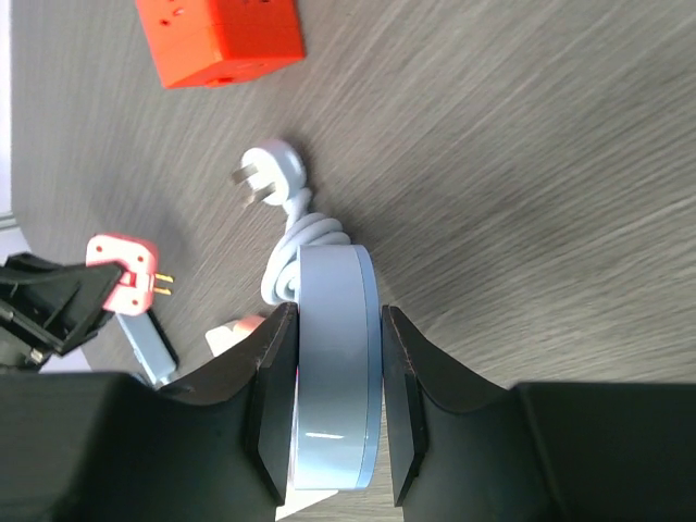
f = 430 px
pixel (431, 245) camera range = 22.1 cm
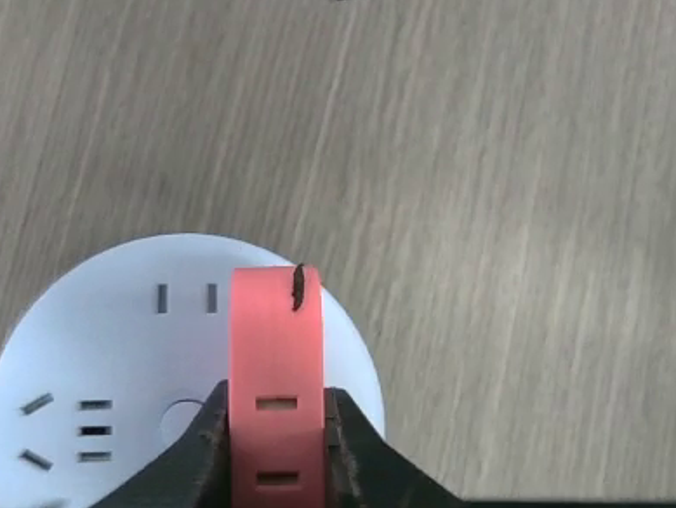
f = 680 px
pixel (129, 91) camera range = 21.2 cm
